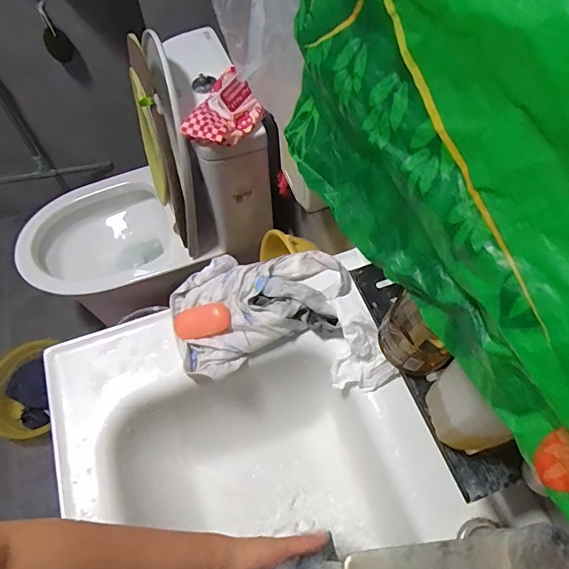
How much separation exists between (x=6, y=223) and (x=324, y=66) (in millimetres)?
1733

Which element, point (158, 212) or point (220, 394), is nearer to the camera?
point (220, 394)

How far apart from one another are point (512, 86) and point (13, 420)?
4.684ft

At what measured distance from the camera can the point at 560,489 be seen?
0.570ft

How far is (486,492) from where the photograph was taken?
37.9 cm

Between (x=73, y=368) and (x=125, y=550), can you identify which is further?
(x=73, y=368)

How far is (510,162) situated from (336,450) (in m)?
0.57

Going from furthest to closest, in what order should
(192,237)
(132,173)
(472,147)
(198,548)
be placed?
(132,173), (192,237), (198,548), (472,147)

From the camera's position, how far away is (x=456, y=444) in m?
0.38

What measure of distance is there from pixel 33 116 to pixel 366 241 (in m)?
1.40

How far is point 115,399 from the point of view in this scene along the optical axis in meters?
0.58

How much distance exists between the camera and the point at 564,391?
5.63 inches

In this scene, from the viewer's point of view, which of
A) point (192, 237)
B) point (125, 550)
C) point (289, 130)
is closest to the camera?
point (289, 130)

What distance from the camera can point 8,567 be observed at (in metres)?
0.34

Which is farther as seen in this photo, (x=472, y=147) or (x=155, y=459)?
(x=155, y=459)

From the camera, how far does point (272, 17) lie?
10.85 inches

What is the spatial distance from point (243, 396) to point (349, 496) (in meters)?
0.21

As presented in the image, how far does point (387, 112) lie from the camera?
183mm

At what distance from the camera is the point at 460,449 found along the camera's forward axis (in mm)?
387

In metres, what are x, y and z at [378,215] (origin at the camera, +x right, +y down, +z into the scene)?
(0.049, -0.036, 0.232)

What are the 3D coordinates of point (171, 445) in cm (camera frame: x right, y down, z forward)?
(-15.4, 22.0, 60.7)

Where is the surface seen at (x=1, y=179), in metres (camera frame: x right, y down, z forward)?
(-0.904, -0.336, 1.418)

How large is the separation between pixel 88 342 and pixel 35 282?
2.093 feet
